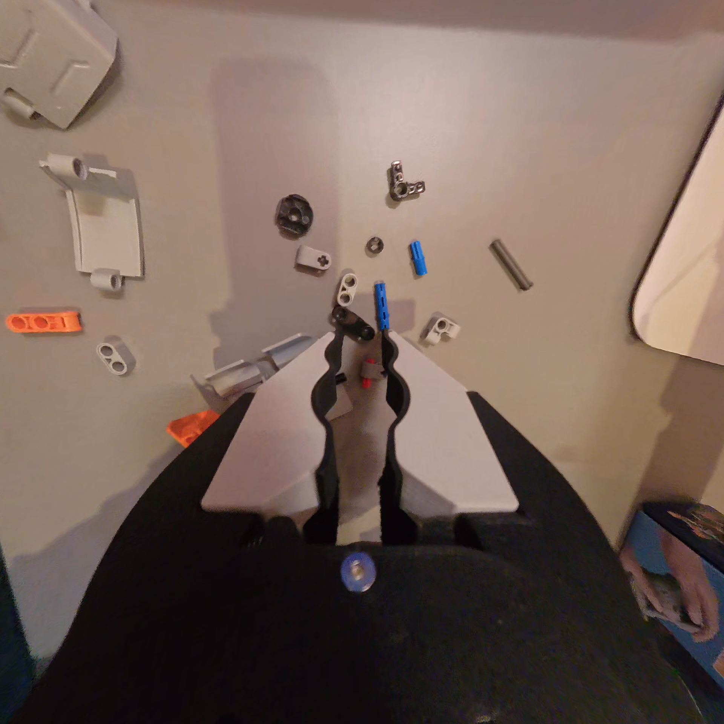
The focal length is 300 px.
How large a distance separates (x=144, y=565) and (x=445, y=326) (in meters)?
0.142

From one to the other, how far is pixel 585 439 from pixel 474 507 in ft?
0.613

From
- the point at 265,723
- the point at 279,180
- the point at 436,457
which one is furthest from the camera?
the point at 279,180

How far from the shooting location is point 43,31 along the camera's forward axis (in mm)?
95

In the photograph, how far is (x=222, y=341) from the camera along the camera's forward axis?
0.148 m

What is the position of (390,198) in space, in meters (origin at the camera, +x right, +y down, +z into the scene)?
(0.013, -0.076, 0.141)

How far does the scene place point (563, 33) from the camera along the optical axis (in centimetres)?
13.2

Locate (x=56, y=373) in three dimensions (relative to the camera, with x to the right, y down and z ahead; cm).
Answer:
(-14.1, 0.5, 14.0)

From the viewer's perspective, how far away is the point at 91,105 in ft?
0.377

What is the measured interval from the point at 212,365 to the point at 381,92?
144mm

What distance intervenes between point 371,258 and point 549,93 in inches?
4.27

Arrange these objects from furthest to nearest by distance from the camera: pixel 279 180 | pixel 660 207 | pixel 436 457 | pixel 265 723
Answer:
pixel 660 207 > pixel 279 180 > pixel 436 457 > pixel 265 723

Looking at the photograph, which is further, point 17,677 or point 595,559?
point 17,677

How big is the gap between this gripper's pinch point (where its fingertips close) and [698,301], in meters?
0.200

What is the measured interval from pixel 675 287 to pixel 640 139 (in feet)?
0.271

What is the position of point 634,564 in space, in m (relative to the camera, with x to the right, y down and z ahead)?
(0.203, 0.151, 0.226)

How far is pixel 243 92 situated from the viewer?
0.398 feet

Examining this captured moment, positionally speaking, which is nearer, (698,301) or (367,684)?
(367,684)

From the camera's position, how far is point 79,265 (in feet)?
0.413

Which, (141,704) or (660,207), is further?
(660,207)

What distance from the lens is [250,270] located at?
0.141 meters

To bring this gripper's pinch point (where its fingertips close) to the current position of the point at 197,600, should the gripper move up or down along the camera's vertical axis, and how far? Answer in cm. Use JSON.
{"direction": "down", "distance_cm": 5.1}

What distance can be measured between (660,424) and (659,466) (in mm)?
37

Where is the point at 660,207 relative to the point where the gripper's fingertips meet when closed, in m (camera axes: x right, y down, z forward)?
(0.159, -0.067, 0.009)

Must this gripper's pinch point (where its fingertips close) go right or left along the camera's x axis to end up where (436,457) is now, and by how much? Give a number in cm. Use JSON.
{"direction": "right", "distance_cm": 1.7}

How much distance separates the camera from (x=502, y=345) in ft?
0.564

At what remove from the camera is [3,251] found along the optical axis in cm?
12.4
